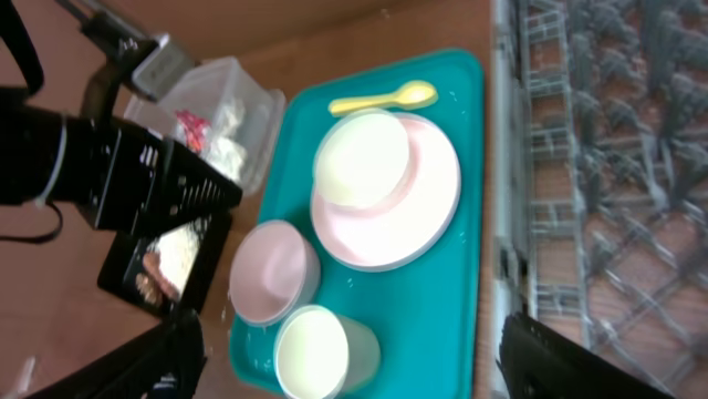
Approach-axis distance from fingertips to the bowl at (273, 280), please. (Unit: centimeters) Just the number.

30

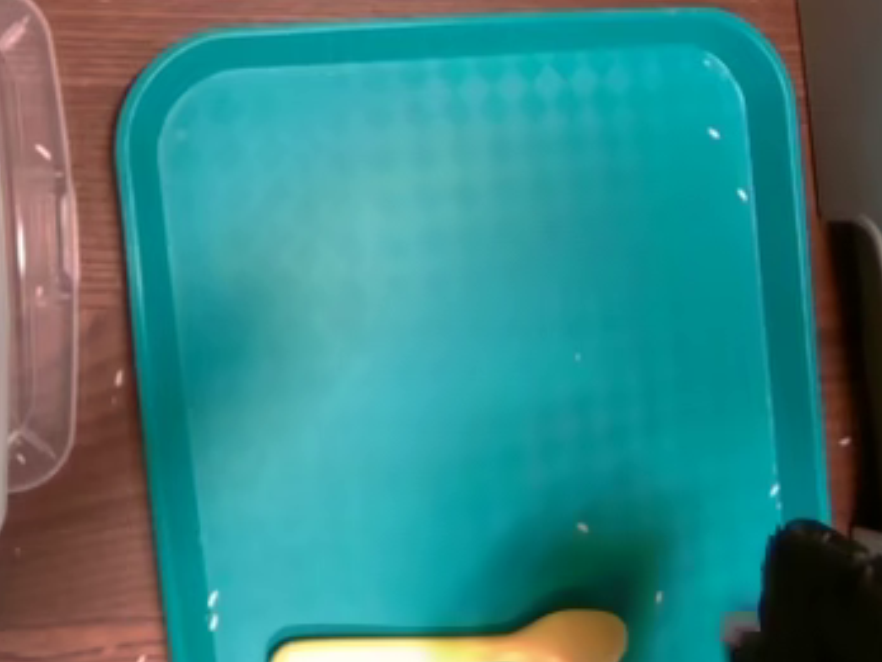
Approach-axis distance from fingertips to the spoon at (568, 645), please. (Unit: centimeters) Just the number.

18

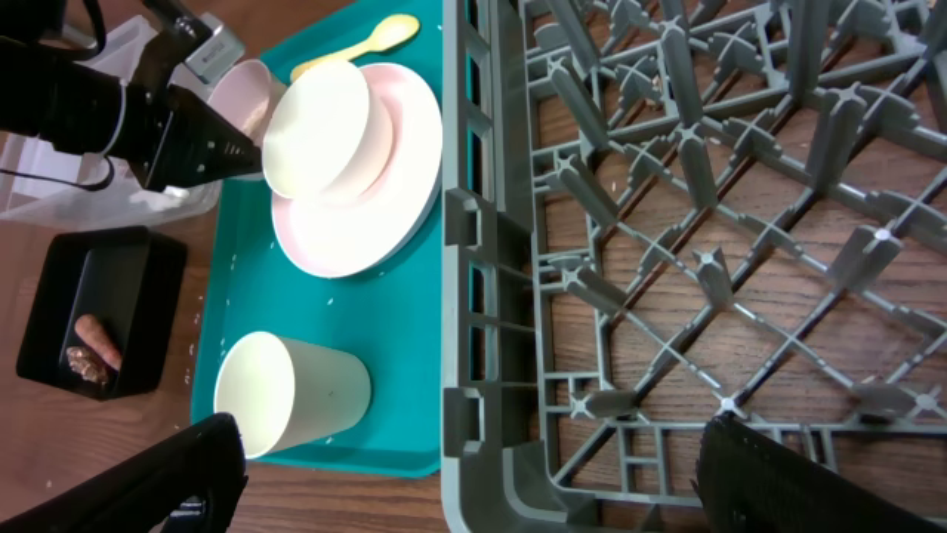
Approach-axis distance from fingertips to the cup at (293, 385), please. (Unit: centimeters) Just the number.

16

